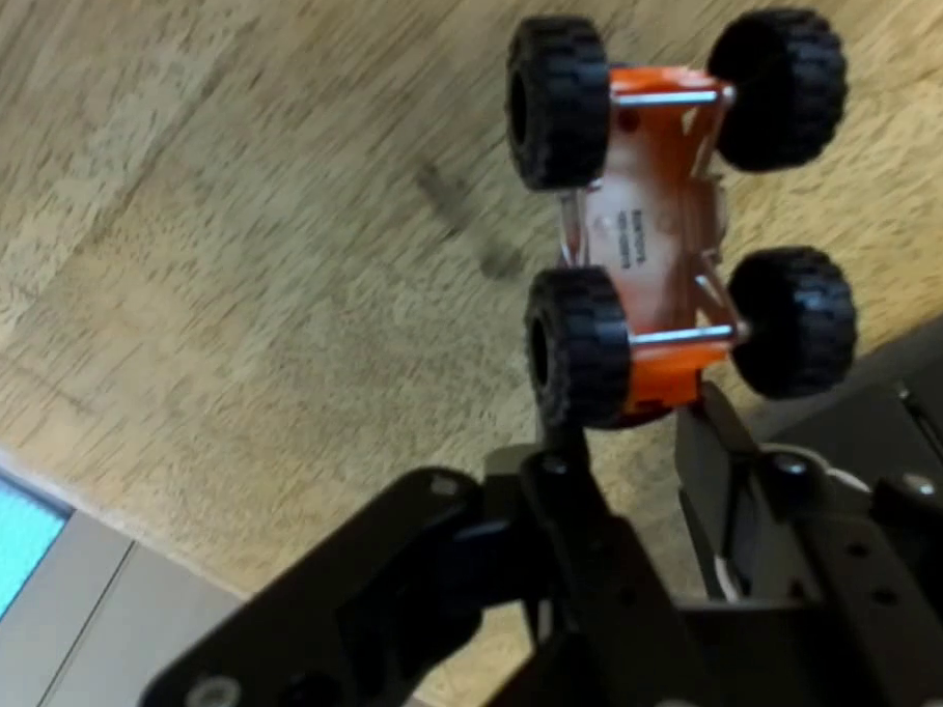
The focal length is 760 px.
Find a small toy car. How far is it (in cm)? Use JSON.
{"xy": [716, 110], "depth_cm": 13.2}
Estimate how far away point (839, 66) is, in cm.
12.4
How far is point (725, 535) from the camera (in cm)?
14.3
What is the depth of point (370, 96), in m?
0.20
